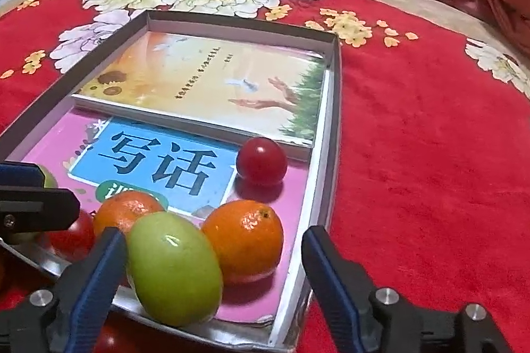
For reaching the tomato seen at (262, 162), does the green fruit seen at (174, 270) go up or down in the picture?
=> up
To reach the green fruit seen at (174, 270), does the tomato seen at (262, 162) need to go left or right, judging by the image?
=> left
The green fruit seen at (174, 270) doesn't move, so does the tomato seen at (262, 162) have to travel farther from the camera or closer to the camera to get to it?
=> closer
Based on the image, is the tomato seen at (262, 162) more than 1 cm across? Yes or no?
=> yes
